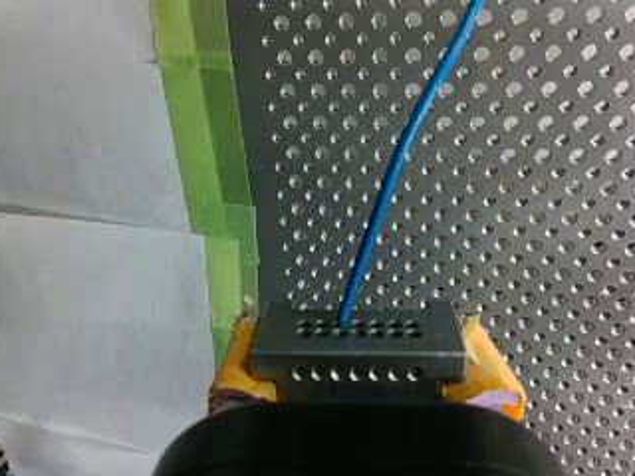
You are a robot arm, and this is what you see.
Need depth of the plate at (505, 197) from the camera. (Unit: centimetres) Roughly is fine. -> approx. 38 cm
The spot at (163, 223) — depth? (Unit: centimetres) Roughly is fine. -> approx. 45 cm
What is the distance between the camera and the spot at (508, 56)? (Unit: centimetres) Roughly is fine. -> approx. 34 cm
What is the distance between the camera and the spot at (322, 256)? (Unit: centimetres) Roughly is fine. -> approx. 43 cm
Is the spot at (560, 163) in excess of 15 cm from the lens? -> yes
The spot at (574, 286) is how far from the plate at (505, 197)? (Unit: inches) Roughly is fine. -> approx. 3 in
